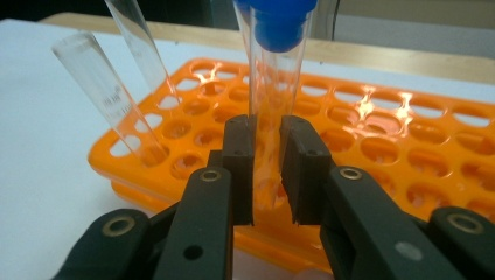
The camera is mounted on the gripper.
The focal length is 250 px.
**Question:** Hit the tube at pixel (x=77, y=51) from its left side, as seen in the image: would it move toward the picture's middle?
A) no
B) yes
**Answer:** B)

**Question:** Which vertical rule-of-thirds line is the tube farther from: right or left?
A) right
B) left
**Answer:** A)

